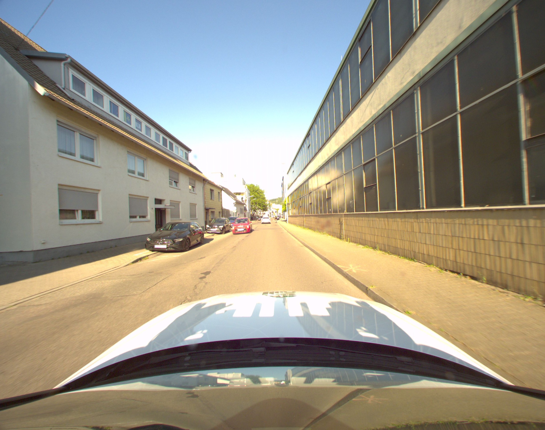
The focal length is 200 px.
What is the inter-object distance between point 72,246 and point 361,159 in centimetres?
1261

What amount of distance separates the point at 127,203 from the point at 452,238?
577 inches

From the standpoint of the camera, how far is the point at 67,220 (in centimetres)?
865

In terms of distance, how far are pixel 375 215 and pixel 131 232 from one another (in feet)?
43.6

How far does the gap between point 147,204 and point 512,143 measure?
54.5ft

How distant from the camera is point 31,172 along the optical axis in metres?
7.36

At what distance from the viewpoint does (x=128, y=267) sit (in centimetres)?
664

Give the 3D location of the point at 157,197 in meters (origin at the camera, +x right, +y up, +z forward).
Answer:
(-8.83, 1.17, 15.19)

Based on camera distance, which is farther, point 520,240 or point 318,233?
point 318,233

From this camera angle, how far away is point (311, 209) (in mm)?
17900

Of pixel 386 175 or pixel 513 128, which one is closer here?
pixel 513 128

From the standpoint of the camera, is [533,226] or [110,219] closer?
[533,226]

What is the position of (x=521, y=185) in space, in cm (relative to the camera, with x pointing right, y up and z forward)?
(378, 43, 314)

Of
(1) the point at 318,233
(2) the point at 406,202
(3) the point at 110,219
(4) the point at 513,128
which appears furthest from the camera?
(1) the point at 318,233

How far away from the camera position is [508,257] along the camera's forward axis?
3266 millimetres

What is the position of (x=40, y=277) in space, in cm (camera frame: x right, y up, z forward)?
(-645, -173, 557)

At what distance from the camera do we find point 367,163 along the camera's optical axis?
7821 mm

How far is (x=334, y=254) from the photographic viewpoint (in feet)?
22.6

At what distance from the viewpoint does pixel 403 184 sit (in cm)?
585

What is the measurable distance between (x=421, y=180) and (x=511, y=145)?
6.18 feet

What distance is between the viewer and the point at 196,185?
22654 mm

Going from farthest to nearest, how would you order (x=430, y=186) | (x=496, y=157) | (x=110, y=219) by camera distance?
(x=110, y=219) → (x=430, y=186) → (x=496, y=157)

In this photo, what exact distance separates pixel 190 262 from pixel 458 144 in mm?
7770
